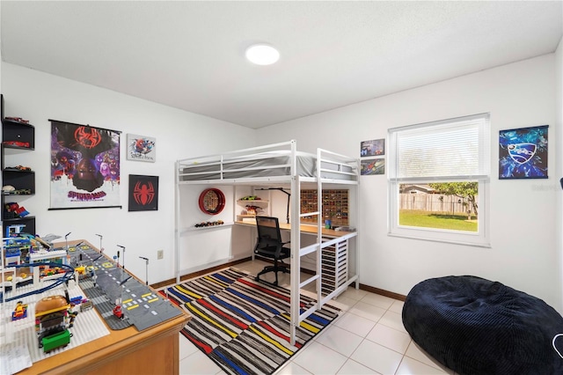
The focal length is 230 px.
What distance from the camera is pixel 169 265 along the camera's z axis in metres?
3.33

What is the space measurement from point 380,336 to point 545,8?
2.79 meters

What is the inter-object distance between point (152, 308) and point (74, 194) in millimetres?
2289

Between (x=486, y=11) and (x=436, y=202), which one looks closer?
(x=486, y=11)

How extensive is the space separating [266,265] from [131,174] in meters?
2.56

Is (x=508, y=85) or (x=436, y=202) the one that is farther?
(x=436, y=202)

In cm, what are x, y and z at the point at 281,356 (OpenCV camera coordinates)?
(0, 139, 193)

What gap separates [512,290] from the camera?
204 cm

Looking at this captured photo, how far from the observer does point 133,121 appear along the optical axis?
3008 mm

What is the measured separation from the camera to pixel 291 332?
2.07 meters

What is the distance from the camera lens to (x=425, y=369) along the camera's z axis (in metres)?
1.80

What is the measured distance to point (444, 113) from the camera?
2.60 metres

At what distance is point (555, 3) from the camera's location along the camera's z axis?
1.52 metres

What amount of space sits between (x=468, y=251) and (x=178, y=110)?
13.3 feet

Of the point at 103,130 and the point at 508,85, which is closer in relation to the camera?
the point at 508,85

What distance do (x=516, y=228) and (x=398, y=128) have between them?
1.53m

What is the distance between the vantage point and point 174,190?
3.41m

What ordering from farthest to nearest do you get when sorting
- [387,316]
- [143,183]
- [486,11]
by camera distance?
[143,183] > [387,316] > [486,11]

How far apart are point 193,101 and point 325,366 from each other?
3.28m

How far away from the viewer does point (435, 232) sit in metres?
2.70

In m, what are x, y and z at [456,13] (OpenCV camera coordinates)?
(1.19, -1.18, 1.59)

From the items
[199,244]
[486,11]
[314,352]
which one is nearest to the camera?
[486,11]

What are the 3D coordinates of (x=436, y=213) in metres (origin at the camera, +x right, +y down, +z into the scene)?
(1.84, 0.31, 2.77)
